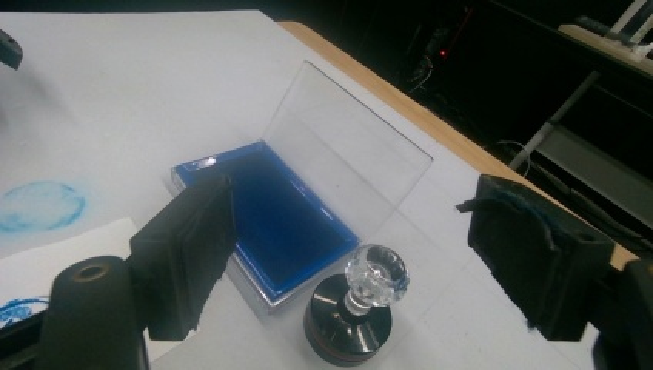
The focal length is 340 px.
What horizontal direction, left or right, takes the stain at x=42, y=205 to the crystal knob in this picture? right
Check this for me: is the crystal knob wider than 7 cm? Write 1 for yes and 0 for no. 0
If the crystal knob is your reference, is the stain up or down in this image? up
